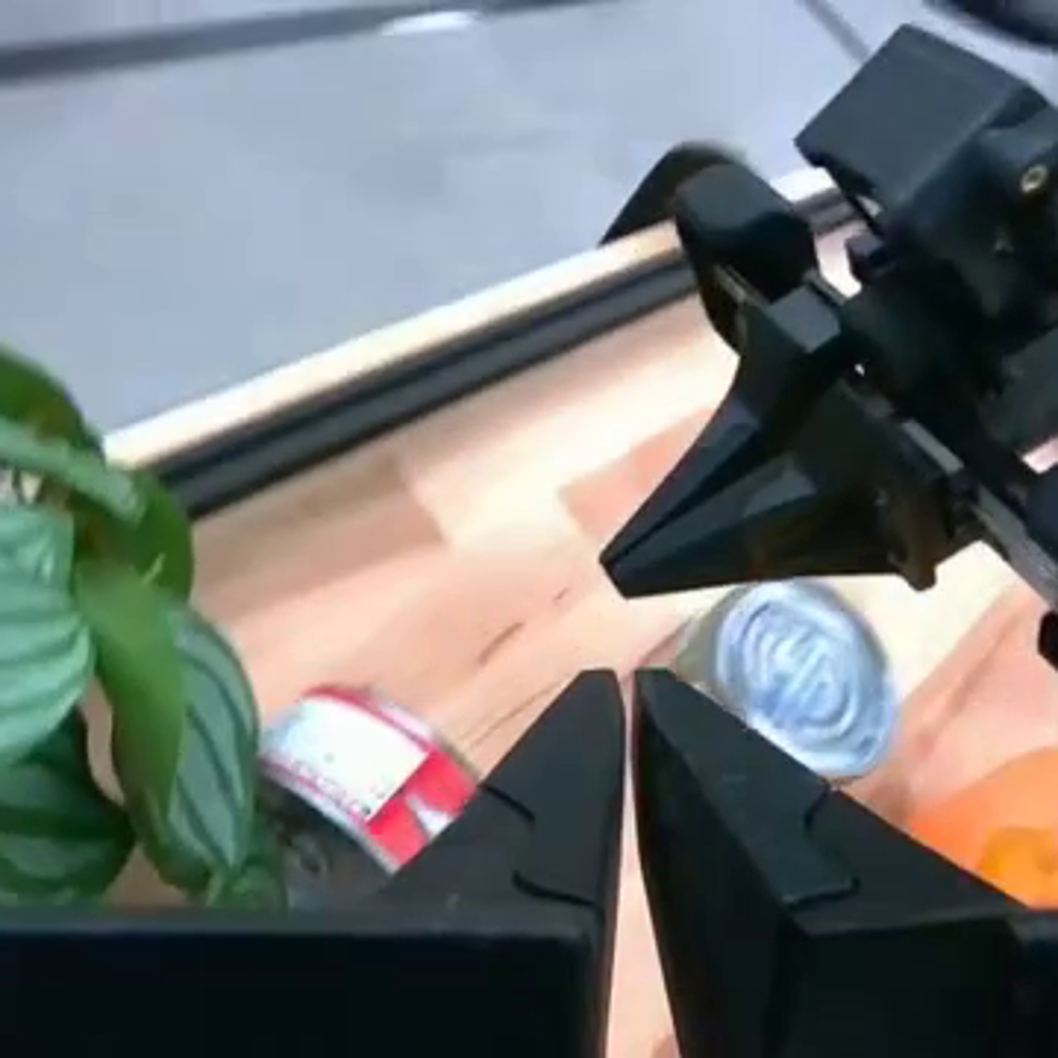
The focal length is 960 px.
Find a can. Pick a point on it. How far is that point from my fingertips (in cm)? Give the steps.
Where the fingertips would meet: pixel (631, 704), depth ≈ 11.0 cm
Can: pixel (786, 656), depth ≈ 34.8 cm
Forward = object depth - fingertip depth = 34.8 - 11.0 = 23.8 cm
Right of the fingertips ≈ 7.9 cm
Down from the fingertips ≈ 2.4 cm
Distance = √(forward² + right² + down²) = √(23.8² + 7.9² + 2.4²) = 25.2 cm
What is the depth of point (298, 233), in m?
1.519
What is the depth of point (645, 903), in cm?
31.7
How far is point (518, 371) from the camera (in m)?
0.404
